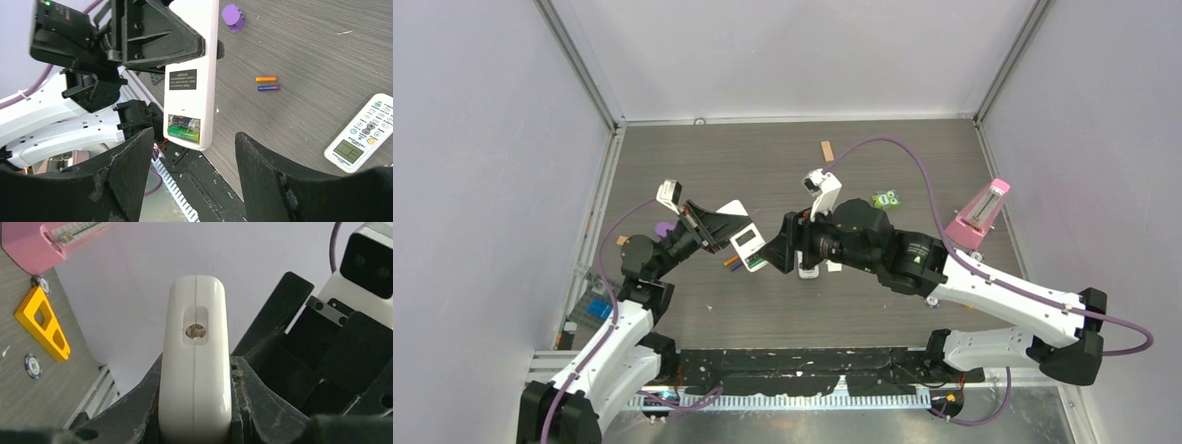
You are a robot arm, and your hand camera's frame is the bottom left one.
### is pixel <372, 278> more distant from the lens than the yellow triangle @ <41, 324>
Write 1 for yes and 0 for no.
0

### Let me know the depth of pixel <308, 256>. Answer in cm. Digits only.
82.3

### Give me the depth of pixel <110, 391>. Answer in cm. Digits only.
86.7

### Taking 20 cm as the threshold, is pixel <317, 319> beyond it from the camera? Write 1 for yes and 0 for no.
1

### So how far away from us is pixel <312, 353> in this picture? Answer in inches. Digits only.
10.6

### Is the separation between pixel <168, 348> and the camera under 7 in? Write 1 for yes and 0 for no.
1

